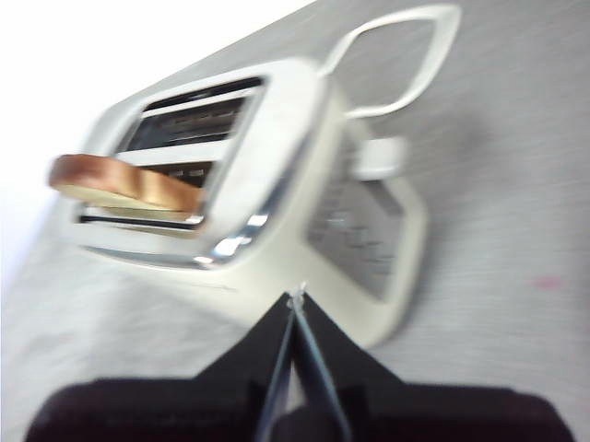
**How far away is the toaster from the hand's fingertips? Report lengths in cm. Format: JSON**
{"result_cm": 10.1}

